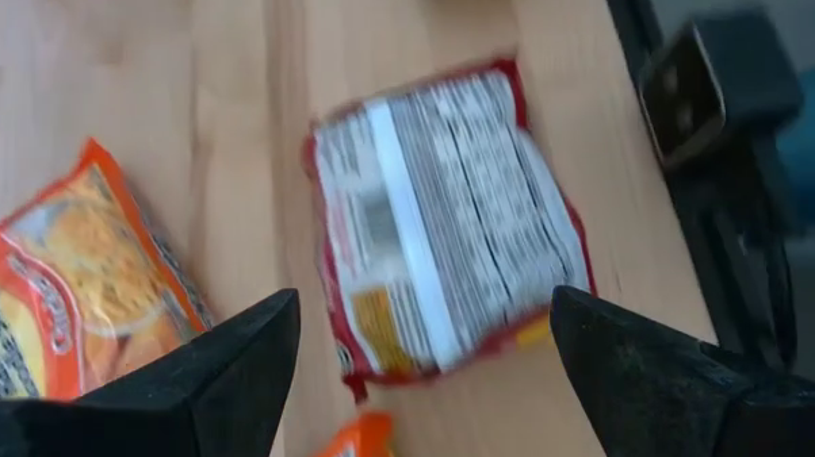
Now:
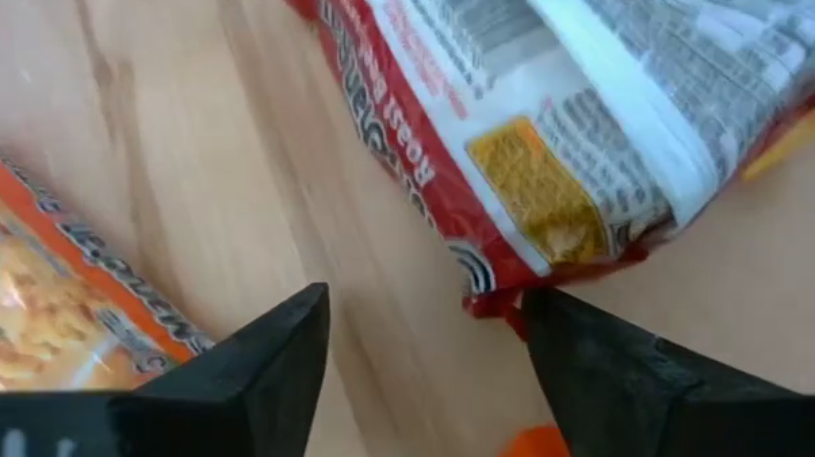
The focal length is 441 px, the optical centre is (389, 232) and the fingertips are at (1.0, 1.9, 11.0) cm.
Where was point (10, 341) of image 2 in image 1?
[116, 294]
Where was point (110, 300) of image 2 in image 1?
[167, 284]
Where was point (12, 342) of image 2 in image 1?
[117, 295]
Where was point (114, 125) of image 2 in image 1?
[194, 183]
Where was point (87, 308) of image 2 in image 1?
[155, 286]
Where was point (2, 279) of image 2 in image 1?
[118, 260]
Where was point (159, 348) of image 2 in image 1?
[186, 316]
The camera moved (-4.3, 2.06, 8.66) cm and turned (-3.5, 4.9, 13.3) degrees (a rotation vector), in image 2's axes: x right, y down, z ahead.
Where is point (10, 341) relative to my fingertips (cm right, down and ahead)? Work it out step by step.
In image 1: (116, 294)
Lens distortion: small
Without the rotation = (116, 294) rotated by (3.5, -4.9, -13.3) degrees = (85, 338)
Parallax in x = 85 - 10 = 75 px
Pixels from centre = 85 - 389 = -304 px
Depth = (focal length * move right - pixels from centre * move ahead) / parallax = (441 * (-4.3) - (-304) * 8.66) / 75 = (-1896.3 - (-2632.64)) / 75 = 736.34 / 75 = 9.8 cm
Right of the camera = (x - centre x) * depth / focal length = (10 - 389) * 9.8 / 441 = -8.4 cm
Down from the camera = (y - centre y) * depth / focal length = (341 - 232) * 9.8 / 441 = 2.4 cm
From the fingertips = (right, down, depth) - fingertips = (-8.4, 2.4, 9.8) - (1.0, 1.9, 11.0) = (-9.4, 0.5, -1.2) cm
Between the fingers? no
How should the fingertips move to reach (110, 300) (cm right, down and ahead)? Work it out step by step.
In image 1: (167, 284)
Lens distortion: small
Without the rotation = (167, 284) rotated by (3.5, -4.9, -13.3) degrees = (136, 315)
Parallax in x = 136 - 110 = 26 px
Pixels from centre = 136 - 389 = -253 px
Depth = (focal length * move right - pixels from centre * move ahead) / parallax = (441 * (-4.3) - (-253) * 8.66) / 26 = (-1896.3 - (-2190.98)) / 26 = 294.68 / 26 = 11.3 cm
Right of the camera = (x - centre x) * depth / focal length = (110 - 389) * 11.3 / 441 = -7.1 cm
Down from the camera = (y - centre y) * depth / focal length = (300 - 232) * 11.3 / 441 = 1.7 cm
From the fingertips = (right, down, depth) - fingertips = (-7.1, 1.7, 11.3) - (1.0, 1.9, 11.0) = (-8.1, -0.2, 0.3) cm
Between the fingers? no
